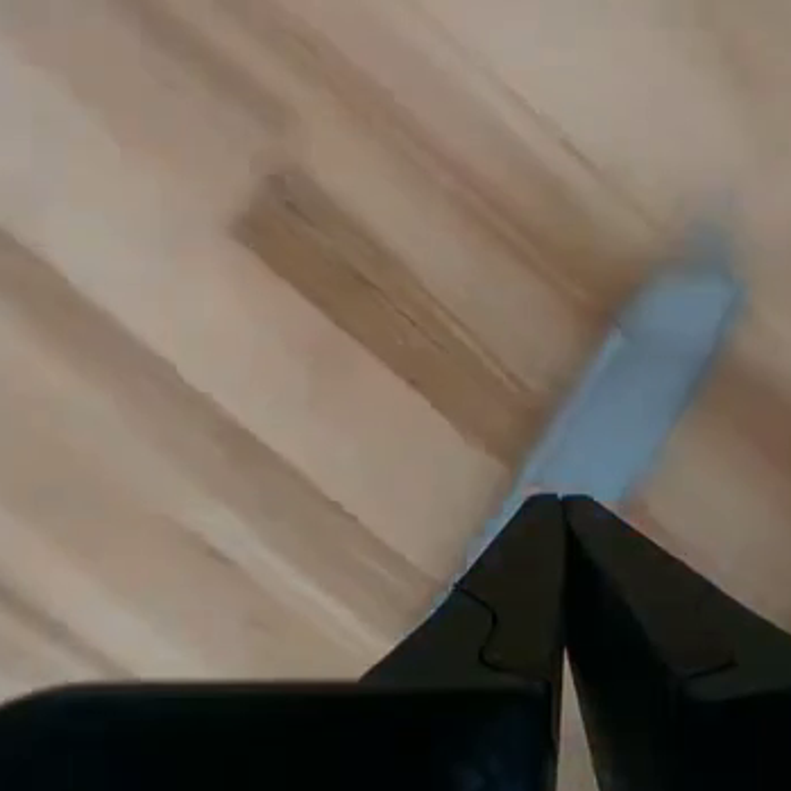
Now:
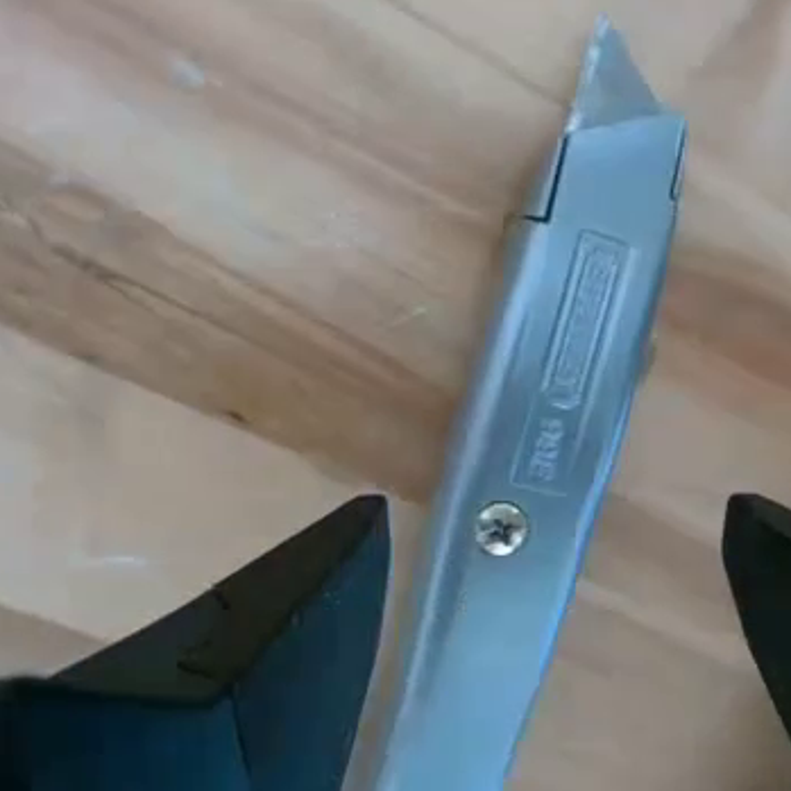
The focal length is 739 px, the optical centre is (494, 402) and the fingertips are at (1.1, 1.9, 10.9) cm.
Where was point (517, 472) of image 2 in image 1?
[569, 473]
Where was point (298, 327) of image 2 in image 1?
[466, 344]
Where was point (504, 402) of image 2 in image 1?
[572, 427]
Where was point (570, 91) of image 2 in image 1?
[669, 226]
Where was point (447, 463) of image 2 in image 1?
[528, 450]
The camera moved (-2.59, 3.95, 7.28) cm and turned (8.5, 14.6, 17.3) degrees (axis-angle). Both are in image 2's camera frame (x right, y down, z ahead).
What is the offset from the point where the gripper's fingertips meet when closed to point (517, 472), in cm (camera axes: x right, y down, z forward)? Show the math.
Same point in image 1: (569, 473)
Lens distortion: small
Without the rotation = (569, 473) rotated by (-8.5, -14.6, -17.3) degrees = (417, 588)
Disparity in y = 588 − 472 = 116 px
Pixels from centre = 588 − 402 = 186 px
Depth = (focal length × move down − pixels from centre × move ahead) / disparity = (739 × 3.95 − 186 × 7.28) / 116 = (2919.05 − 1354.08) / 116 = 1564.97 / 116 = 13.5 cm
Right of the camera = (x − centre x) × depth / focal length = (517 − 494) × 13.5 / 739 = 0.4 cm
Down from the camera = (y − centre y) × depth / focal length = (472 − 402) × 13.5 / 739 = 1.3 cm
From the fingertips = (right, down, depth) − fingertips = (0.4, 1.3, 13.5) − (1.1, 1.9, 10.9) = (-0.7, -0.6, 2.6) cm
Is that point where the fingertips would close? no
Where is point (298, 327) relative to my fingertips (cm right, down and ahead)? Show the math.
Same point in image 1: (466, 344)
Lens distortion: small
Without the rotation = (466, 344) rotated by (-8.5, -14.6, -17.3) degrees = (274, 493)
Disparity in y = 493 − 327 = 166 px
Pixels from centre = 493 − 402 = 91 px
Depth = (focal length × move down − pixels from centre × move ahead) / disparity = (739 × 3.95 − 91 × 7.28) / 166 = (2919.05 − 662.48) / 166 = 2256.57 / 166 = 13.6 cm
Right of the camera = (x − centre x) × depth / focal length = (298 − 494) × 13.6 / 739 = -3.6 cm
Down from the camera = (y − centre y) × depth / focal length = (327 − 402) × 13.6 / 739 = -1.4 cm
From the fingertips = (right, down, depth) − fingertips = (-3.6, -1.4, 13.6) − (1.1, 1.9, 10.9) = (-4.7, -3.3, 2.7) cm
Is that point where the fingertips would close? no
